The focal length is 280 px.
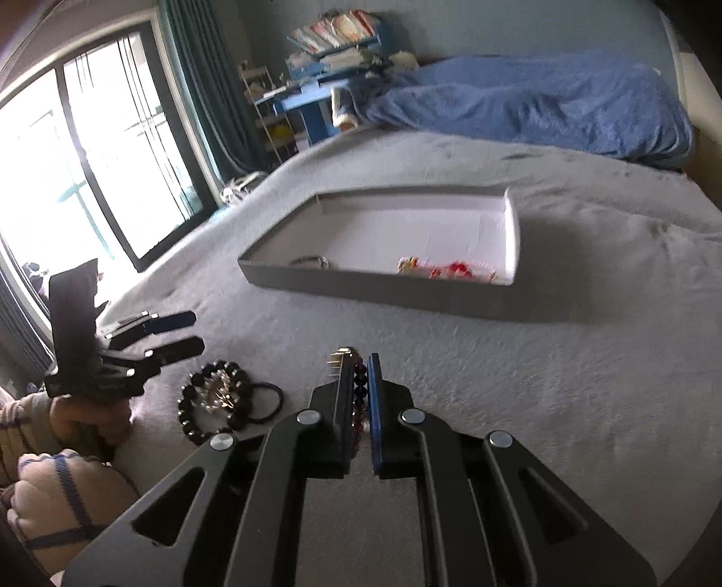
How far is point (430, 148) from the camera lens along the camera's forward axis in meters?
0.640

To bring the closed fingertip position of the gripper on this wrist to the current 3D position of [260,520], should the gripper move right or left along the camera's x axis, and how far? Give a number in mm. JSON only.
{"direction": "left", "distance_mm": 21}

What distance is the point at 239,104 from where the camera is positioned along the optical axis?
5.360ft

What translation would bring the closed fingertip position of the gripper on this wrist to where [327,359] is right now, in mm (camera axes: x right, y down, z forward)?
(-25, 14, 86)

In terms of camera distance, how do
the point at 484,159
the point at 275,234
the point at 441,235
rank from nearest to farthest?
the point at 441,235
the point at 275,234
the point at 484,159

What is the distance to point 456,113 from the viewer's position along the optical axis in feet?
2.501

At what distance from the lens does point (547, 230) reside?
0.899 ft

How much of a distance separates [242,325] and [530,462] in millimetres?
277

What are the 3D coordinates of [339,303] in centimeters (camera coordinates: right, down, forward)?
(-1.7, 0.7, 26.3)

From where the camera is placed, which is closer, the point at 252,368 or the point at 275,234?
the point at 252,368

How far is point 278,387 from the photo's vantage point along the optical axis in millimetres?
202

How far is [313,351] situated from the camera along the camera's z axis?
0.737 feet

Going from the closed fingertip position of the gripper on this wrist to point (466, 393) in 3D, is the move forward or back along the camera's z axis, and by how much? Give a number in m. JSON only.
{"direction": "forward", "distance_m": 0.035}

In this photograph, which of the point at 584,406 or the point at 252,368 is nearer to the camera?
the point at 584,406

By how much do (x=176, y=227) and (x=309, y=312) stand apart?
2138mm

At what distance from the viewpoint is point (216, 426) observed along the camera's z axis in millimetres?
184

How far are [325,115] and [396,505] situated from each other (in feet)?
7.501

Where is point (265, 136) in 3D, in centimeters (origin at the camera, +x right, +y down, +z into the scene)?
(-76.2, -132.0, 192.8)

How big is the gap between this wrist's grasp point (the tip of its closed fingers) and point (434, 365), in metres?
0.080

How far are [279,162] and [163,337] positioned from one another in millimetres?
2164

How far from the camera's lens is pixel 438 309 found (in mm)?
220

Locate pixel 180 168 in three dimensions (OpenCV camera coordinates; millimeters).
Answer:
(-1382, -1000, 1680)

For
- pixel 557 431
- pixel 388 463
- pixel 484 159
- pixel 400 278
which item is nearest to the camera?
pixel 388 463

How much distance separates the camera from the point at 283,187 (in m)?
0.618

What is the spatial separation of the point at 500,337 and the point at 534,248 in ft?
0.447

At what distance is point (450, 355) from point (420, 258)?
4.87 inches

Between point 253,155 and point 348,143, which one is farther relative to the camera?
point 253,155
